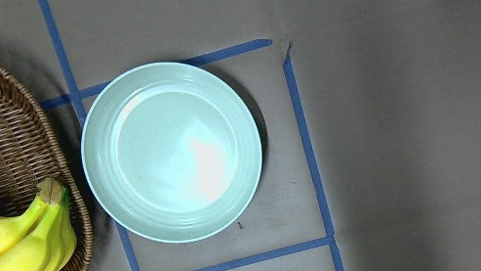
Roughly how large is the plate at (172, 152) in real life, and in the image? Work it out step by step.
Real size ≈ 19.5 cm
Edges: (82, 152), (262, 152)
Size in the image = 262 − 82 = 180 px
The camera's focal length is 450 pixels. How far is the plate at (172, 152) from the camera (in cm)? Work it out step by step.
Depth = focal length × real size / size in the image = 450 × 19.5 / 180 = 48.8 cm
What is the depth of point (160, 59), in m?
0.496
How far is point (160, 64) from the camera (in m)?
0.475
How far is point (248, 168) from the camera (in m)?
0.505
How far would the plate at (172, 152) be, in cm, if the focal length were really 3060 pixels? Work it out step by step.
Depth = focal length × real size / size in the image = 3060 × 19.5 / 180 = 331.5 cm
